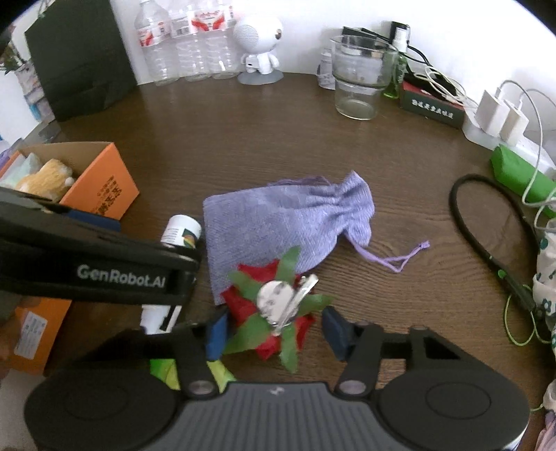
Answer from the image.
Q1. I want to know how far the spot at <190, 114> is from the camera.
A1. Around 33.8 centimeters.

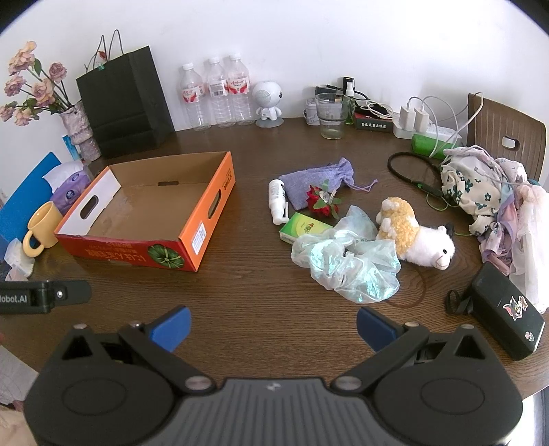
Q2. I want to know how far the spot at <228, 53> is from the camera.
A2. Around 56.8 centimeters.

